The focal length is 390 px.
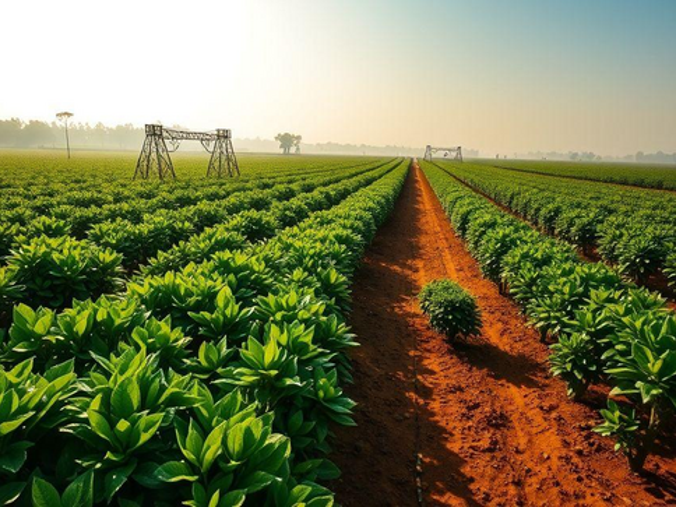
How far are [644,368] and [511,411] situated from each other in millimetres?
2095

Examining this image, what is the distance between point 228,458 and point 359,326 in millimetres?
6464

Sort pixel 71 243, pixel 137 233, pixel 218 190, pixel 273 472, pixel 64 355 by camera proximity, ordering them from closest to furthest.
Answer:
pixel 273 472
pixel 64 355
pixel 71 243
pixel 137 233
pixel 218 190

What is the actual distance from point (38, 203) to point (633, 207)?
87.4 feet

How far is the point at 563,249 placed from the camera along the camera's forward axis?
362 inches

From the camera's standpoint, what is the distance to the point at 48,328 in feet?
9.42

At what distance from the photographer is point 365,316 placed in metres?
8.98

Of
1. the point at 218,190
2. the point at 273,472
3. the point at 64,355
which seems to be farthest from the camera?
the point at 218,190

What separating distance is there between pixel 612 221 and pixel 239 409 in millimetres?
16546

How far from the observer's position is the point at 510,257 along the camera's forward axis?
9.16 meters

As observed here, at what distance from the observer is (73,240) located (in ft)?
19.9

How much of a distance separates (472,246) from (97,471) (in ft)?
41.5

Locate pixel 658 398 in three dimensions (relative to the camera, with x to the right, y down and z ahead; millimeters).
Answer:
(3183, 1469, 4403)

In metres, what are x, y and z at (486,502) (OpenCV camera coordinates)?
(1.52, 2.61, 4.31)

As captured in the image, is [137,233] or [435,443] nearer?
[435,443]

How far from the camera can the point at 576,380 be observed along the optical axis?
19.5ft

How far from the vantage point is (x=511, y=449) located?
16.9 ft

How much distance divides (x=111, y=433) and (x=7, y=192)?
22590 millimetres

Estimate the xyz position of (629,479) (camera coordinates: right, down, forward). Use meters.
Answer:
(3.16, 2.50, 4.77)

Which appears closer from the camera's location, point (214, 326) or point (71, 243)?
point (214, 326)

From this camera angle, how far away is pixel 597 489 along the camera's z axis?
4607 millimetres

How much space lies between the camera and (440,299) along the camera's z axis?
7635 millimetres
